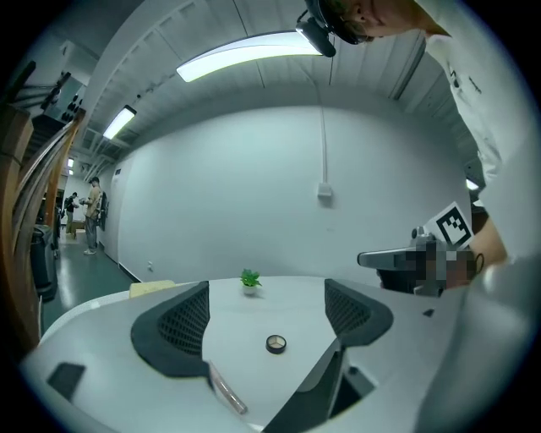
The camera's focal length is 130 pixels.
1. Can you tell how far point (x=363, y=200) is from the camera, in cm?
~78.5 cm
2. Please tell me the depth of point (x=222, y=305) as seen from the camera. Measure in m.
~0.390 m
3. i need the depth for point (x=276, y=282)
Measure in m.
~0.656 m
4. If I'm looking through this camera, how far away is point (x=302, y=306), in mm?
~436 mm
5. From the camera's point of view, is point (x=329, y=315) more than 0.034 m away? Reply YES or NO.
YES
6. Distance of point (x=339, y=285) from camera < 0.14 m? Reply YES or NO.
YES
